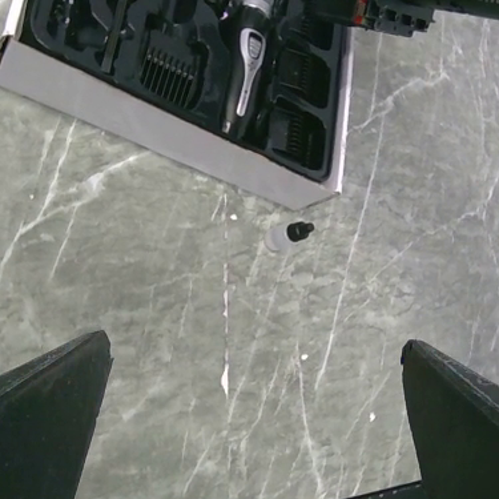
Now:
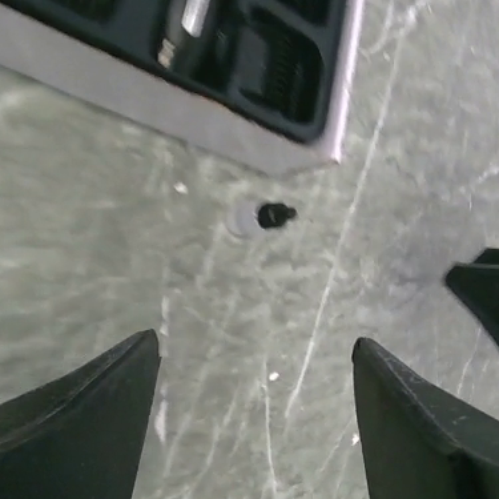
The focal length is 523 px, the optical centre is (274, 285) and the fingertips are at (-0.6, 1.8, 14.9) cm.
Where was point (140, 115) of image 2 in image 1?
[208, 168]
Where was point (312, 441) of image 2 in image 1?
[337, 412]
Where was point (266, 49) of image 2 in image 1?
[287, 123]
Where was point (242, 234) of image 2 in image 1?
[276, 250]
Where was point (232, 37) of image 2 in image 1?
[266, 117]
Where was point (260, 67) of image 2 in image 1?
[284, 134]
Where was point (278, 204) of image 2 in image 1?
[301, 222]
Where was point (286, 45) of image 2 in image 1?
[300, 120]
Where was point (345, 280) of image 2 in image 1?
[354, 289]
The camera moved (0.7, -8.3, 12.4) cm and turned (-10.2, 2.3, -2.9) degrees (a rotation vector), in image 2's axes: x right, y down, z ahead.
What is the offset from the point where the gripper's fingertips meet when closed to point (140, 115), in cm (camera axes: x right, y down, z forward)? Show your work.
Match in image 1: (208, 168)
Lens distortion: small
Without the rotation = (208, 168) rotated by (10.2, -2.3, 2.9) degrees = (191, 60)
Parallax in y = 60 − 115 = -55 px
Pixels from centre = 60 − 285 = -225 px
Depth = (focal length × move down − pixels from centre × move ahead) ÷ parallax = (523 × (-8.3) − (-225) × 12.4) ÷ (-55) = (-4340.9 − (-2790)) ÷ (-55) = -1550.9 ÷ (-55) = 28.2 cm
Right of the camera ≈ -7.3 cm
Down from the camera ≈ -9.3 cm
From the fingertips = (right, down, depth) − fingertips = (-7.3, -9.3, 28.2) − (-0.6, 1.8, 14.9) = (-6.7, -11.1, 13.3) cm
Would closing now pinch that exact spot? no
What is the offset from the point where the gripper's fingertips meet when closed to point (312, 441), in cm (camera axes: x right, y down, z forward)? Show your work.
Match in image 1: (337, 412)
Lens distortion: small
Without the rotation = (337, 412) rotated by (10.2, -2.3, 2.9) degrees = (310, 319)
Parallax in y = 319 − 441 = -122 px
Pixels from centre = 319 − 285 = 34 px
Depth = (focal length × move down − pixels from centre × move ahead) ÷ parallax = (523 × (-8.3) − 34 × 12.4) ÷ (-122) = (-4340.9 − 421.6) ÷ (-122) = -4762.5 ÷ (-122) = 39.0 cm
Right of the camera = (x − centre x) × depth ÷ focal length = (312 − 274) × 39.0 ÷ 523 = 2.8 cm
Down from the camera = (y − centre y) × depth ÷ focal length = (441 − 285) × 39.0 ÷ 523 = 11.6 cm
From the fingertips = (right, down, depth) − fingertips = (2.8, 11.6, 39.0) − (-0.6, 1.8, 14.9) = (3.4, 9.8, 24.1) cm
Would closing now pinch that exact spot? no
